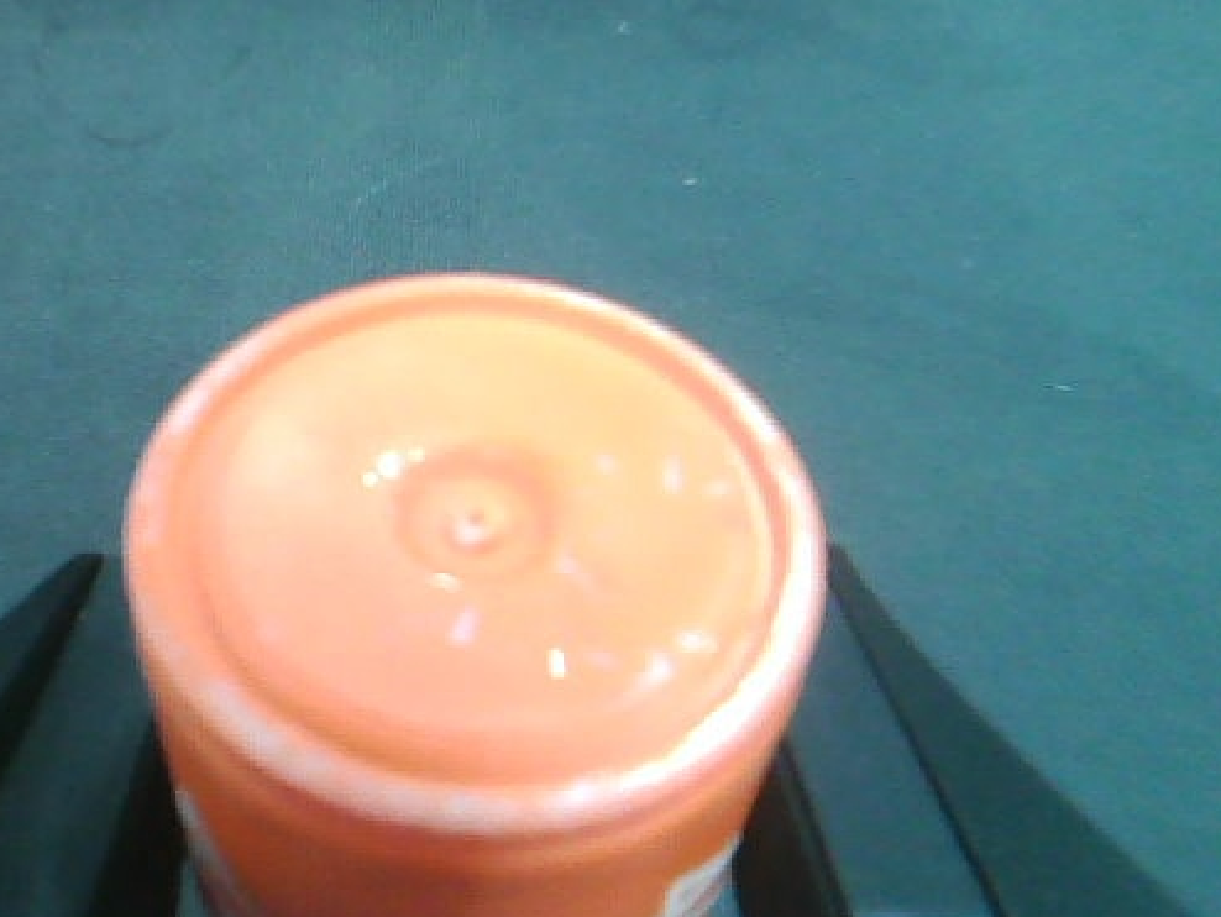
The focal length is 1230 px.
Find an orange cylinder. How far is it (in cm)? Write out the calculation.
Position in the image: (473, 545)
Edge pixels: (132, 601), (821, 601)
Span in pixels = 821 - 132 = 689 px
Real span: about 4.7 cm
Distance from the camera = focal length * real span / span in pixels = 1230 * 4.7 / 689 = 8.4 cm
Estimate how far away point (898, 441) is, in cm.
45.8
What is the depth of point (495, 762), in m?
0.076
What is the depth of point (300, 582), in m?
0.083
